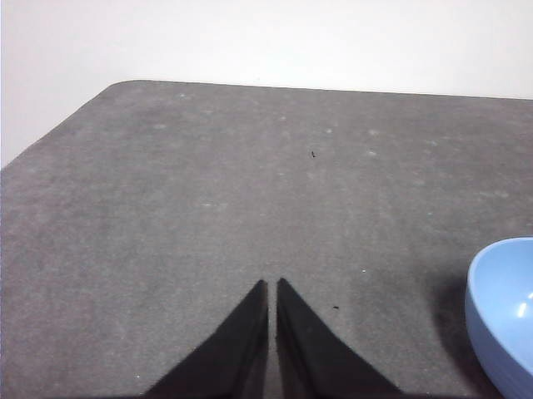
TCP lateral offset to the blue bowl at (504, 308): 158 mm to the right
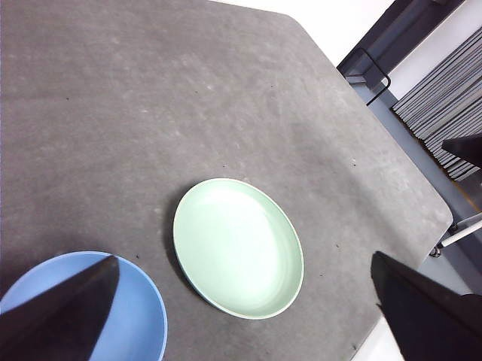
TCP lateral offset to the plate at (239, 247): 11 mm to the left
